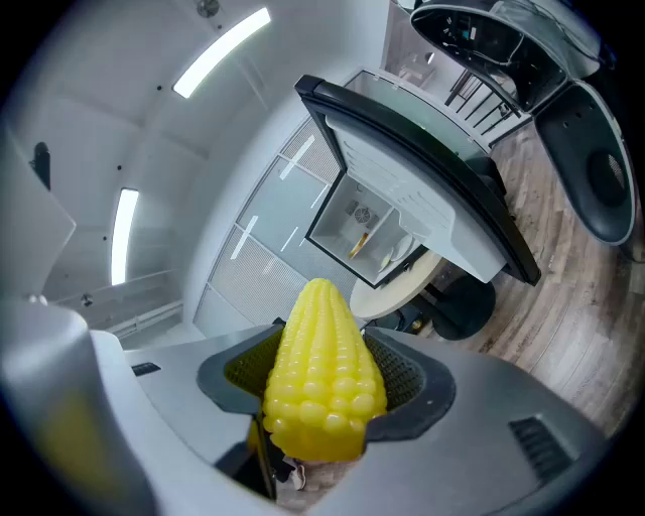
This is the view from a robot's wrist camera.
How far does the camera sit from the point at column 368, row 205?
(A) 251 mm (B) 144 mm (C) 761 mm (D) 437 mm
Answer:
C
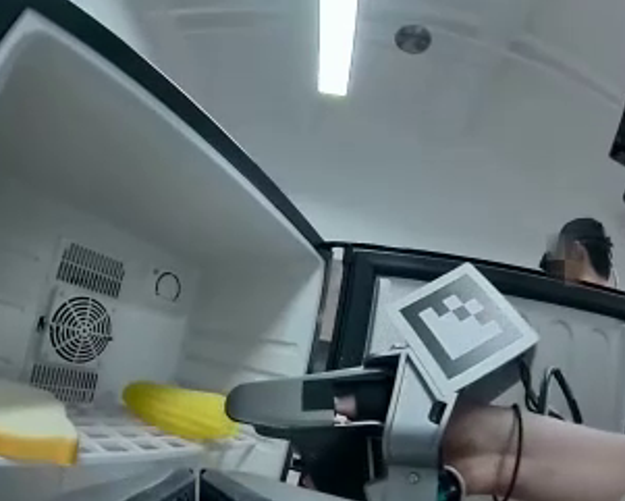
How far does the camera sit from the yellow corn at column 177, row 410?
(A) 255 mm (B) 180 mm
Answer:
A
